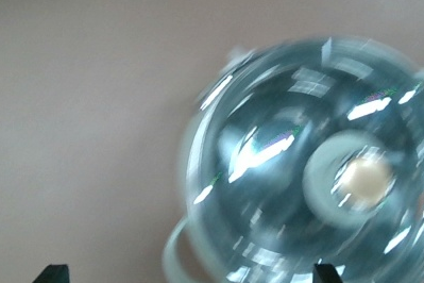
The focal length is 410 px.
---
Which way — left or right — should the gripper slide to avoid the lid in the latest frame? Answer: left
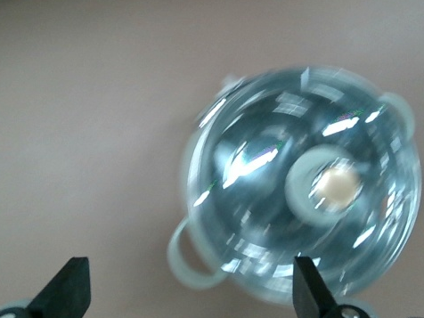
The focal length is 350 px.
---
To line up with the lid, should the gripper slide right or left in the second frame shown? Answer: right
